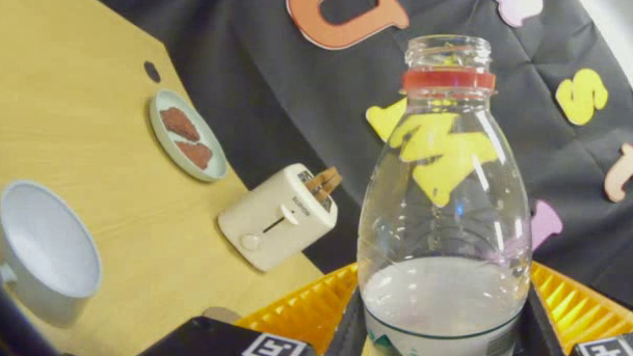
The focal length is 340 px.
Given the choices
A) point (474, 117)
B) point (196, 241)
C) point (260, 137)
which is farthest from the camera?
point (260, 137)

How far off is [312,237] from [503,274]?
437 millimetres

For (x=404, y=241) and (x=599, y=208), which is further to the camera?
(x=599, y=208)

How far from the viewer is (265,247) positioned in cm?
51.4

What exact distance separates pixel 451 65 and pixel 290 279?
586mm

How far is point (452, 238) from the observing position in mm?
92

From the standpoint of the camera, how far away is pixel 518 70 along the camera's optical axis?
33.84 inches

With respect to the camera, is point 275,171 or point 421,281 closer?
point 421,281

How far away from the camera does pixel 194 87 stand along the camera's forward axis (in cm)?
82.8

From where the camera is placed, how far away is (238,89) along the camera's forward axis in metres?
0.830

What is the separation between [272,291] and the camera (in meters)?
0.523

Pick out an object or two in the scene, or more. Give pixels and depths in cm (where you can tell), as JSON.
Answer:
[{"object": "wooden table", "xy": [49, 74]}, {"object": "white toaster", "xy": [278, 215], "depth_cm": 49.9}, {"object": "white cup", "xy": [47, 251]}, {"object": "clear plastic bottle", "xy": [444, 230]}, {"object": "yellow ribbed coaster", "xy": [580, 308], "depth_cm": 7.9}, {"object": "small green plate", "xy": [187, 135], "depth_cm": 62.9}]

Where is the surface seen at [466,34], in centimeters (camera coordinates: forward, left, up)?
(84.6, -41.9, 48.6)

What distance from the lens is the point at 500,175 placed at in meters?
0.090

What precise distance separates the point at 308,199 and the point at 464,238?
1.350 feet

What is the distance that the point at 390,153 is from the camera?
106 mm

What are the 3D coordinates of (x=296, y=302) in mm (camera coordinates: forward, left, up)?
(119, 11, -52)

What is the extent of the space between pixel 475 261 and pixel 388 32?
900 millimetres
